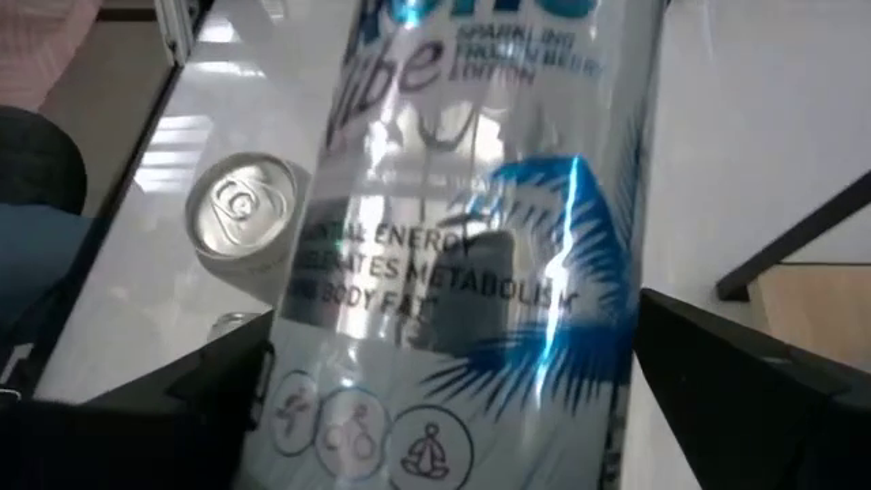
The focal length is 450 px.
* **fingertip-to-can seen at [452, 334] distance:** 1.8 in
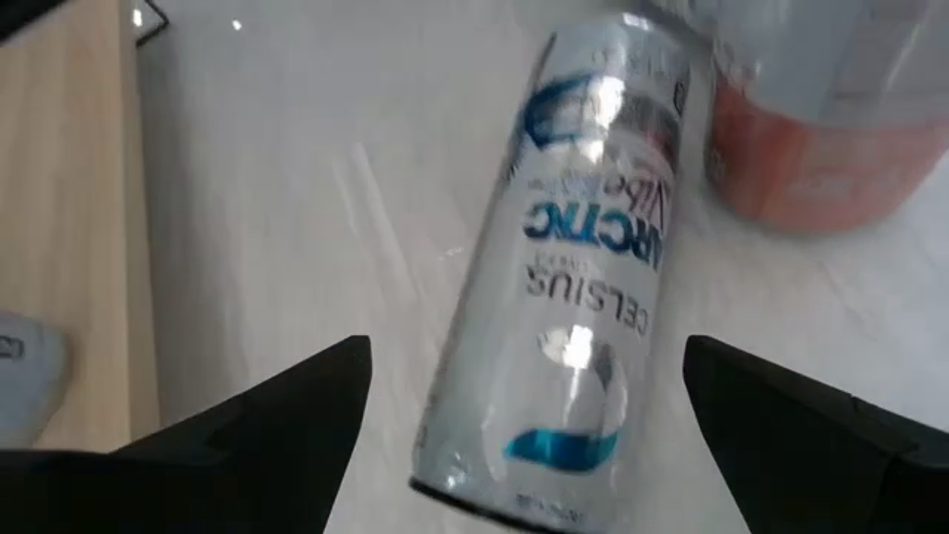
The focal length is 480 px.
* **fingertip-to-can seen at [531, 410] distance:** 0.5 in
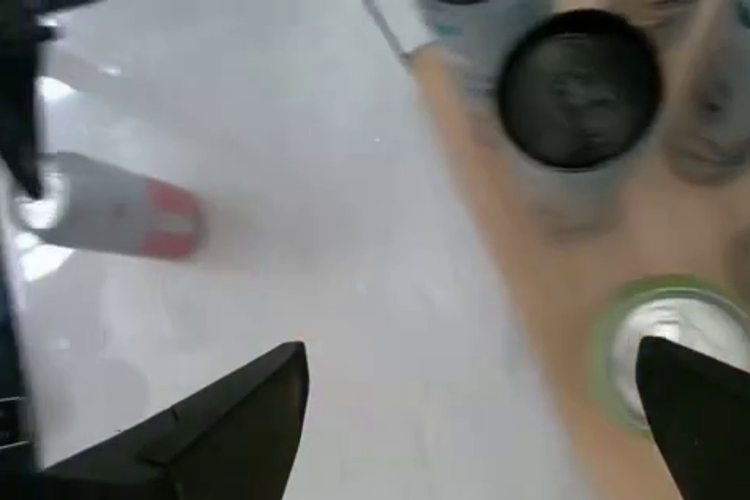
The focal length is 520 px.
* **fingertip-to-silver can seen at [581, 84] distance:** 4.4 in
